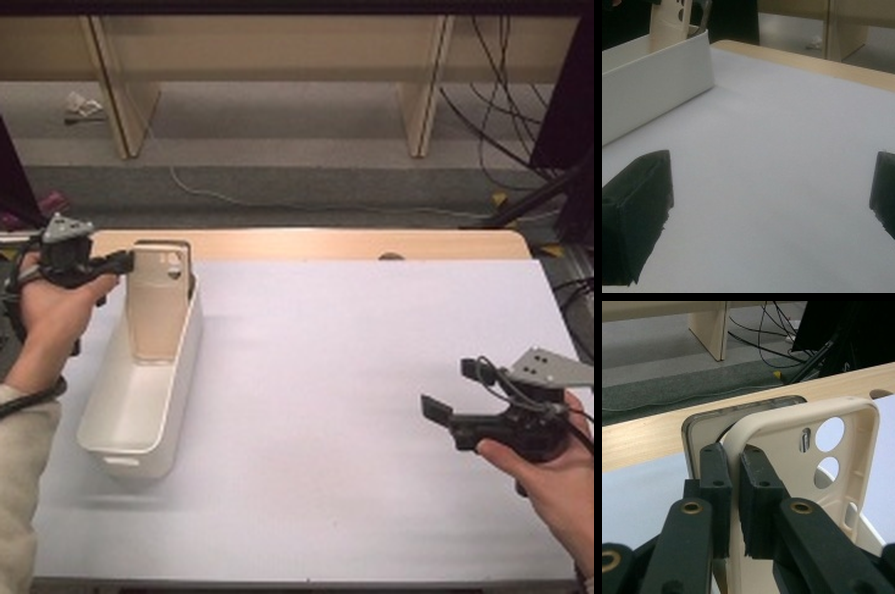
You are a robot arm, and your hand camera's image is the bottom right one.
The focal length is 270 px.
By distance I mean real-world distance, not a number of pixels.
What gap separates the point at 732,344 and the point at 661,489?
187.0 centimetres

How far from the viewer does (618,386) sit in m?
1.444

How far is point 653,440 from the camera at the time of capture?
0.331 meters

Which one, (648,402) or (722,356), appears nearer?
(648,402)

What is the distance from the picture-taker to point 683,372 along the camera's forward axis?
5.322 feet

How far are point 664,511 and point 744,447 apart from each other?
0.174 m

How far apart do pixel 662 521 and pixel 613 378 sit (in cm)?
152.6

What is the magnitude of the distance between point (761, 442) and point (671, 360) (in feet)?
5.812

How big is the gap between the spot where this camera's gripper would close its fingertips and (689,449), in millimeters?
33

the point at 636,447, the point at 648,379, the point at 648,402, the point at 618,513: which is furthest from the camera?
the point at 648,379

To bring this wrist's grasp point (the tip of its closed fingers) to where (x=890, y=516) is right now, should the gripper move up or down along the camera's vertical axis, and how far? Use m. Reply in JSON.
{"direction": "down", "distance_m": 0.061}

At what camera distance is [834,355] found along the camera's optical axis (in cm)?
146.4

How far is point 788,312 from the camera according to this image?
2.002 m

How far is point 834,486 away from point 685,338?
204.6 centimetres

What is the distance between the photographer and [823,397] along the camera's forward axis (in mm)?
454

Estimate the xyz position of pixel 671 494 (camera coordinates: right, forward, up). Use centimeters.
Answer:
(-7.8, 25.6, -4.7)

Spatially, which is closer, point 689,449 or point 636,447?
point 689,449

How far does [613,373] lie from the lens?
1525 millimetres

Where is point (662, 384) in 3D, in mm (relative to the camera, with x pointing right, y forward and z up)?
(-509, 1508, 372)

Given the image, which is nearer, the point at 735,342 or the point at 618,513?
the point at 618,513

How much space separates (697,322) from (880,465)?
1841 mm

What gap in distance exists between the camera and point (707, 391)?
1.515m

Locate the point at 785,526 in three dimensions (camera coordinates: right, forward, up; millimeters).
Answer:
(9, 66, -19)

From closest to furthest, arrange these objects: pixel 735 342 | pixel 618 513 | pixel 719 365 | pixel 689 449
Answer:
1. pixel 689 449
2. pixel 618 513
3. pixel 719 365
4. pixel 735 342

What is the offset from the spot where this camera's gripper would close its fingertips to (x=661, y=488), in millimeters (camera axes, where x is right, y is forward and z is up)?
(-81, 146, -34)

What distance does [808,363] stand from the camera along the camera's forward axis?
1508 mm

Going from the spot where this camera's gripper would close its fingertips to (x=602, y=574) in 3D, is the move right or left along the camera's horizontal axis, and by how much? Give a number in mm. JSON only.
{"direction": "left", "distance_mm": 20}
